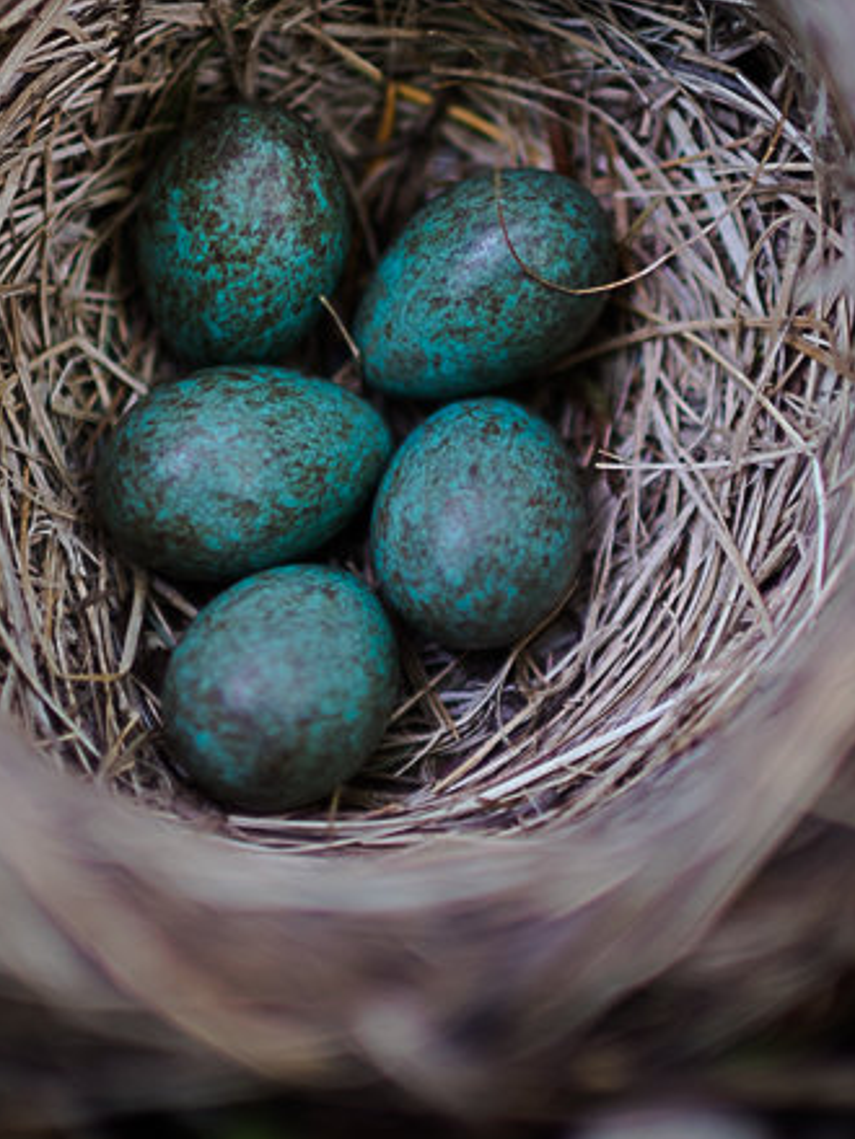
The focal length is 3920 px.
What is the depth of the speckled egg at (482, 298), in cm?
35.2
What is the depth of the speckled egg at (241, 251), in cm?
35.2
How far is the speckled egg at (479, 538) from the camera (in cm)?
34.5
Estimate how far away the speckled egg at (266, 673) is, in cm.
33.7
